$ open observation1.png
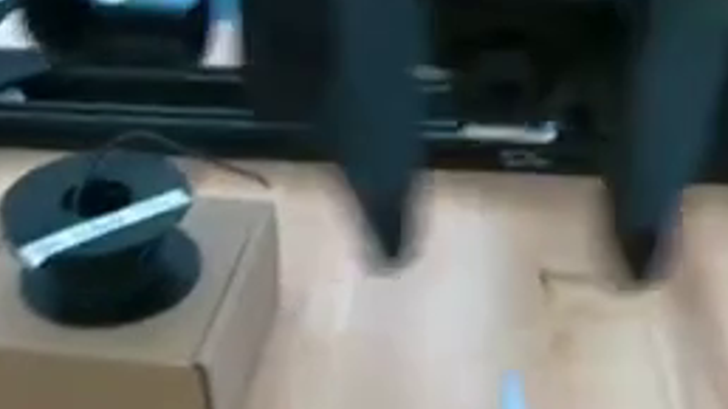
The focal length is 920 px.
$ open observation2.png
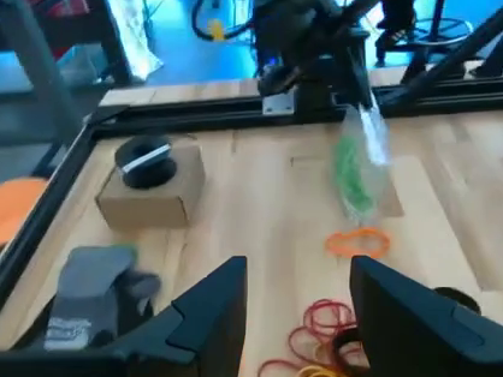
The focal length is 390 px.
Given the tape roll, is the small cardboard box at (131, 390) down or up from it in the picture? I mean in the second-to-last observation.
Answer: down
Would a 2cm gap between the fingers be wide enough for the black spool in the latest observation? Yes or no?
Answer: no
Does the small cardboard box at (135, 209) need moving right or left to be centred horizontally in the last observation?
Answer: right
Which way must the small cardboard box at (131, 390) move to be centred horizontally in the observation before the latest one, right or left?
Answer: right
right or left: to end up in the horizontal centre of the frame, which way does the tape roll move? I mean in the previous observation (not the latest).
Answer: right
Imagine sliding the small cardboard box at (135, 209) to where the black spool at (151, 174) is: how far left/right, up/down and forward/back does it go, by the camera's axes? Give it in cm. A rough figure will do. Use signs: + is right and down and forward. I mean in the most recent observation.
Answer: 2, -4, -1
